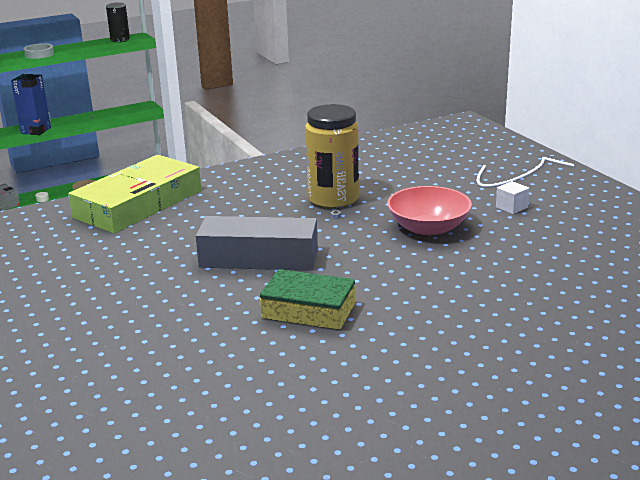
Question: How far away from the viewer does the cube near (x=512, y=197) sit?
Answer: About 1.29 meters

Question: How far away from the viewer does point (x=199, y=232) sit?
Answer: About 1.18 meters

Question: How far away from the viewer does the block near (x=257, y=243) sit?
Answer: About 1.16 meters

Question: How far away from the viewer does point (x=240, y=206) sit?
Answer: About 1.35 meters

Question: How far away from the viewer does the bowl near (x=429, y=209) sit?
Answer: About 1.30 meters

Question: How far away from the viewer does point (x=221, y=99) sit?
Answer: About 4.22 meters

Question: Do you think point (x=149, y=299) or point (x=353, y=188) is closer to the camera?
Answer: Point (x=149, y=299)

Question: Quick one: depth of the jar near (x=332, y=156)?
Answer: About 1.29 meters

